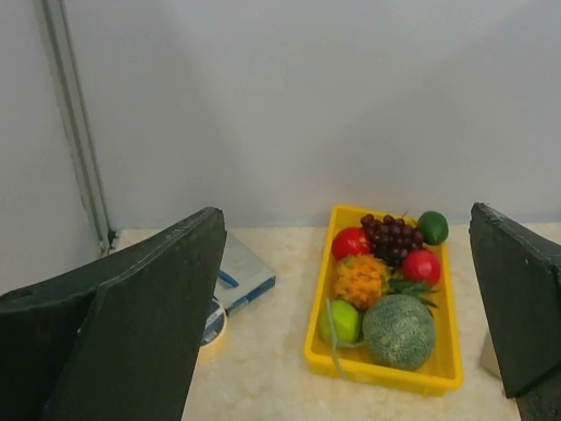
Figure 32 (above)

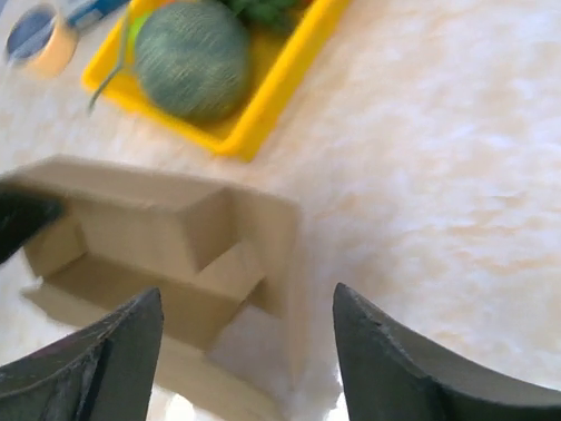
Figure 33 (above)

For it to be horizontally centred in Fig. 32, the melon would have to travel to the left.
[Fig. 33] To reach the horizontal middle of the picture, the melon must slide right.
